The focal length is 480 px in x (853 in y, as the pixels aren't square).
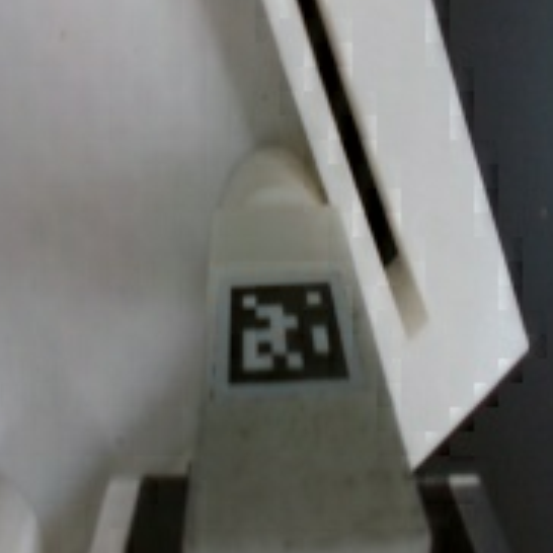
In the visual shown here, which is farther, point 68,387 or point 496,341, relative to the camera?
point 68,387

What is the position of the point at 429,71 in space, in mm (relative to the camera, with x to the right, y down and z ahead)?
(36, -27, 112)

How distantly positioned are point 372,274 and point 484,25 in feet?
0.184

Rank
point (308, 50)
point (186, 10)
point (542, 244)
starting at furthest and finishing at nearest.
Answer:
point (542, 244), point (186, 10), point (308, 50)

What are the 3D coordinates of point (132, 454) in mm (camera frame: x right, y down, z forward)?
(-48, 33, 159)

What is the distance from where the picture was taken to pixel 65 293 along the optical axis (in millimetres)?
147

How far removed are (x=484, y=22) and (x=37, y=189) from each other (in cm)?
13.3

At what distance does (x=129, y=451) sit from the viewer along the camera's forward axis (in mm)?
159

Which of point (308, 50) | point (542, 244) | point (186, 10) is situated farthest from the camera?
point (542, 244)

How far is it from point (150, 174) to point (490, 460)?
0.125 meters

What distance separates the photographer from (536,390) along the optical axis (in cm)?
16.3

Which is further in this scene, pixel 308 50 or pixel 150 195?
pixel 150 195

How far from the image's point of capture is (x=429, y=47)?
0.111 m

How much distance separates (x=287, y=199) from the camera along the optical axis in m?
0.121

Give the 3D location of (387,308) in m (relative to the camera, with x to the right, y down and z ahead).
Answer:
(0.028, 0.005, 0.124)

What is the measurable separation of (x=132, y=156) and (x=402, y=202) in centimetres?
7.7

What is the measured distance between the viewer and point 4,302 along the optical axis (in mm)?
147

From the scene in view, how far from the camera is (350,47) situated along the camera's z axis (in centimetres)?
11.0

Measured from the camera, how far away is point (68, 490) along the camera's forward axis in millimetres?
161

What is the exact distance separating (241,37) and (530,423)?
119 mm

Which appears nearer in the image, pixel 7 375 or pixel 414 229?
pixel 414 229

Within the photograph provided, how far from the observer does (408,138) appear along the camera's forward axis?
0.115 metres
